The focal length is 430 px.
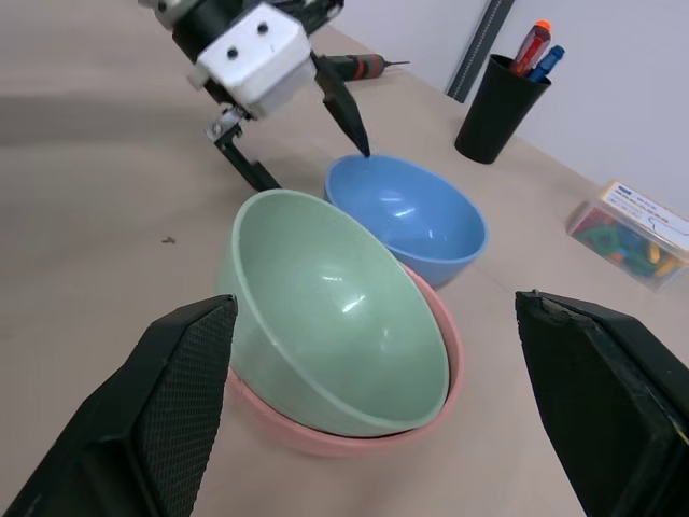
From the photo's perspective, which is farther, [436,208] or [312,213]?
[436,208]

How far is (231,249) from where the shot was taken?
17.9 cm

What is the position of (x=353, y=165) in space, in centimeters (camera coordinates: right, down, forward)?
(1.3, -7.6, 34.9)

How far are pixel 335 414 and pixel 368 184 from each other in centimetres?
24.3

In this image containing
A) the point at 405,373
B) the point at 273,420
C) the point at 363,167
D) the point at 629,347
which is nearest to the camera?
the point at 629,347

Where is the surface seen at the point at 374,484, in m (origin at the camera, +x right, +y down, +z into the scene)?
(0.019, 0.117, 0.219)

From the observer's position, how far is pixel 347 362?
250 mm

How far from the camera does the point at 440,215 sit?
38.1 cm

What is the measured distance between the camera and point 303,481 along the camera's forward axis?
20.8 centimetres

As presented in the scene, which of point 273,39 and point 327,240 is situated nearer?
point 273,39

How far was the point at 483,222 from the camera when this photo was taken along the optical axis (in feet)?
1.13

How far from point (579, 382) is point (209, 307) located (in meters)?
0.07

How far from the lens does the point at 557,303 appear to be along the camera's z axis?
88 mm

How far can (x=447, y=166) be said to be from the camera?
0.53 meters

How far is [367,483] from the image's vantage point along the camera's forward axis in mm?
218

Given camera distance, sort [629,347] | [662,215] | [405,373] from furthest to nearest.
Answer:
[662,215], [405,373], [629,347]

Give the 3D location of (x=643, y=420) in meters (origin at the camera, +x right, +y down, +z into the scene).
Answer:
(0.043, 0.023, 0.059)

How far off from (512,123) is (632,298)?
250 millimetres

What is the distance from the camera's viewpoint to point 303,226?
0.841 ft

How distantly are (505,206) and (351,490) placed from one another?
1.277 ft

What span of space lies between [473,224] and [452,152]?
9.62 inches

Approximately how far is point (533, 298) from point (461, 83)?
0.92 metres

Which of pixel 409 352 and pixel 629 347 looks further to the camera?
pixel 409 352
